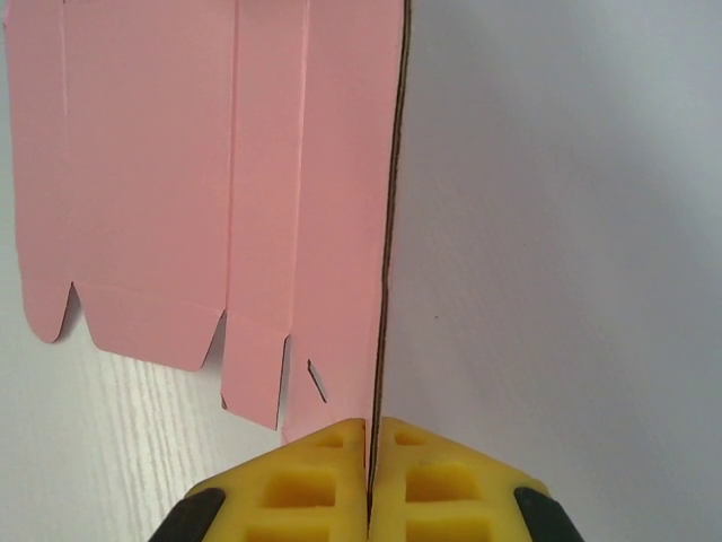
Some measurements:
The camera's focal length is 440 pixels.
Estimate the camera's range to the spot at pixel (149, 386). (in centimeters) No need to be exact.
About 23 cm.
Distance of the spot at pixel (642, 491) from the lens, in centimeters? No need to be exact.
I'd say 21 cm.
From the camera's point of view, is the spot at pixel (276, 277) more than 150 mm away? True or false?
True.
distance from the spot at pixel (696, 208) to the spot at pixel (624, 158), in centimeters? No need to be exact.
Straight line: 5 cm.
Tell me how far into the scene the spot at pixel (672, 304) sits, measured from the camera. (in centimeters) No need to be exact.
Its depth is about 24 cm.
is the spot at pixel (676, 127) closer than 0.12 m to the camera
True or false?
False.
